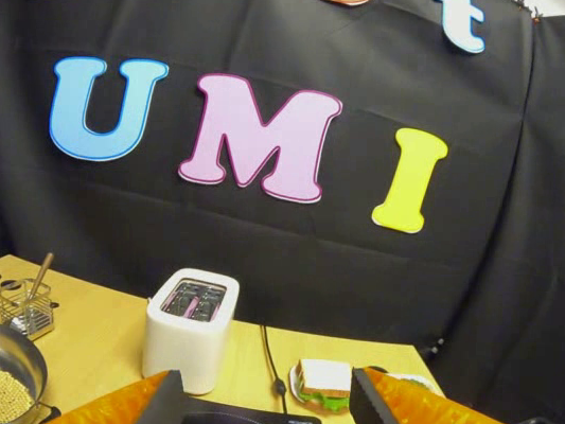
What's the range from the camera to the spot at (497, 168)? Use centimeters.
Relative to the camera, the spot at (497, 168) sits at a depth of 91.4 cm.
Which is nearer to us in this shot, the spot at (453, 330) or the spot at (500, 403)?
For the spot at (453, 330) versus the spot at (500, 403), closer to the camera is the spot at (500, 403).
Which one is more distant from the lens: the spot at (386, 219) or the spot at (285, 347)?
When the spot at (386, 219) and the spot at (285, 347) are compared by camera distance, the farther is the spot at (386, 219).
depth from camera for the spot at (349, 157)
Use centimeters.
The estimated depth of the spot at (349, 157) from the camera is 84.5 cm.
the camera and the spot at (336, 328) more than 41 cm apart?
yes
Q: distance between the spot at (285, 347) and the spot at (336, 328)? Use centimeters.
As the crow flies, the spot at (285, 347) to the spot at (336, 328) is 28.8 cm.
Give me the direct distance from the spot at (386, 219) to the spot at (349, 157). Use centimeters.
The distance from the spot at (386, 219) to the spot at (349, 157) is 21.3 cm.
